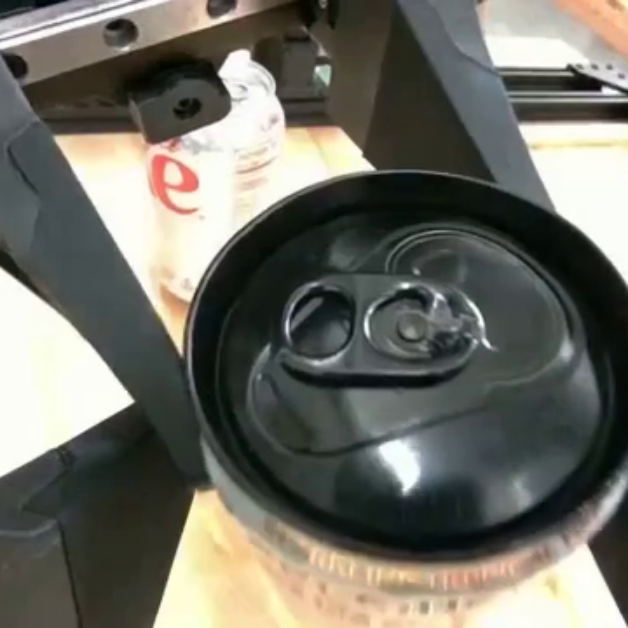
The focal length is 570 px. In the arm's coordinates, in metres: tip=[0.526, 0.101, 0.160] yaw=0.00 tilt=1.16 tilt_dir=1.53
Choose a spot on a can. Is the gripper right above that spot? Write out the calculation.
Can: at (416, 356)
Spot straight below the gripper: (388, 405)
Offset right in the image ~ -0.004 m
Offset up in the image ~ -0.019 m (measured in the arm's xy plane; from this camera angle, the point appears above the landing spot)
Image right, in the arm's axes = (cos(yaw), sin(yaw)) = (cos(0.00), sin(0.00)) = (1.000, 0.000)
Image up, in the arm's axes = (-sin(yaw), cos(yaw)) = (0.000, 1.000)
Move = offset right * image right + offset up * image up = -0.004 * (1.000, 0.000) + (-0.019) * (0.000, 1.000) = (-0.004, -0.019) m
Goal = tip + move = (0.526, 0.101) + (-0.004, -0.019) = (0.522, 0.082) m
Distance to move = sqrt((-0.004)**2 + (-0.019)**2) = 0.019 m
Lined up (within 0.02 m)? 0.019 < 0.02, so yes
